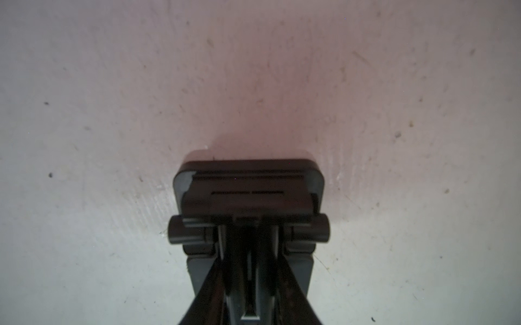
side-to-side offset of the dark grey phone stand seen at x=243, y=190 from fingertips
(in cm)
0.4 centimetres left
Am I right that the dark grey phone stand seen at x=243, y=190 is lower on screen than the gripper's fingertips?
no
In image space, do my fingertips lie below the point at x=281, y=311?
no
